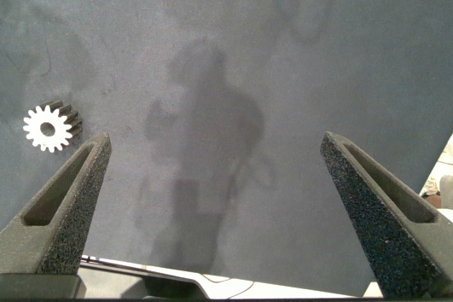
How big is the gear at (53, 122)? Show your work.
Physical size ≈ 5.6 cm
Edges: (32, 144), (70, 106)
Size in pixels = √((70 − 32)² + (144 − 106)²) = 54 px
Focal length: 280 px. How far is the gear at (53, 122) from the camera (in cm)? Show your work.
Distance from the camera = focal length × physical size ÷ size in pixels = 280 × 5.6 ÷ 54 = 29.0 cm
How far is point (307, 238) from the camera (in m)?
0.36
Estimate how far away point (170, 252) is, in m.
0.37
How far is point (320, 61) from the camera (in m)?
0.29
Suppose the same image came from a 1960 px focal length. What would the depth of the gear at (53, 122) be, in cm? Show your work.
Distance from the camera = focal length × physical size ÷ size in pixels = 1960 × 5.6 ÷ 54 = 203.3 cm
